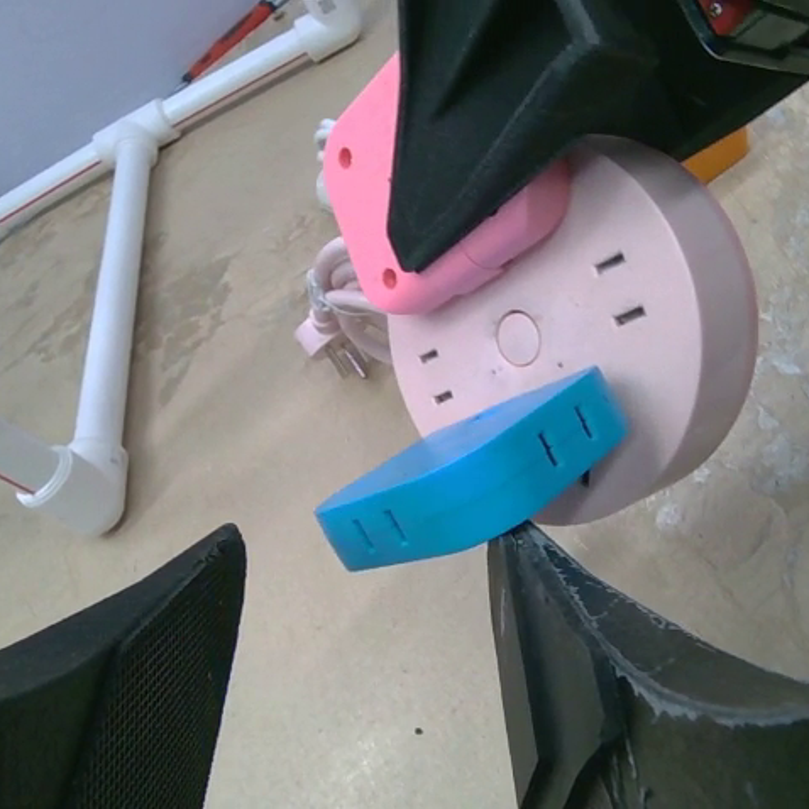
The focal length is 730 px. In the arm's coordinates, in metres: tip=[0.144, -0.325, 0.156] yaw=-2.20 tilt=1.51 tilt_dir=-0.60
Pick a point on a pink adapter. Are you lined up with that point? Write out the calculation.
Pink adapter: at (407, 293)
Where the gripper would land if lowered straight down: (376, 528)
Gap right in the picture ≈ 0.006 m
Gap up in the picture ≈ 0.066 m
Picture right, in the arm's axes = (cos(yaw), sin(yaw)) = (cos(-2.20), sin(-2.20)) = (-0.589, -0.808)
Picture up, in the arm's axes = (-sin(yaw), cos(yaw)) = (0.808, -0.589)
Move = gap right * picture right + gap up * picture up = 0.006 * (-0.589, -0.808) + 0.066 * (0.808, -0.589) = (0.050, -0.044) m
Goal = tip + move = (0.144, -0.325) + (0.050, -0.044) = (0.194, -0.369) m
Length of the move = sqrt(0.050^2 + (-0.044)^2) = 0.067 m
Lined up (within 0.02 m)? 0.067 >= 0.02, so no
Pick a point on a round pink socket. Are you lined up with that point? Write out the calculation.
Round pink socket: at (627, 300)
Where the gripper would land if lowered straight down: (376, 528)
Gap right in the picture ≈ 0.058 m
Gap up in the picture ≈ 0.044 m
Picture right, in the arm's axes = (cos(yaw), sin(yaw)) = (cos(-2.20), sin(-2.20)) = (-0.589, -0.808)
Picture up, in the arm's axes = (-sin(yaw), cos(yaw)) = (0.808, -0.589)
Move = gap right * picture right + gap up * picture up = 0.058 * (-0.589, -0.808) + 0.044 * (0.808, -0.589) = (0.001, -0.073) m
Goal = tip + move = (0.144, -0.325) + (0.001, -0.073) = (0.145, -0.398) m
Length of the move = sqrt(0.001^2 + (-0.073)^2) = 0.073 m
Lined up (within 0.02 m)? 0.073 >= 0.02, so no
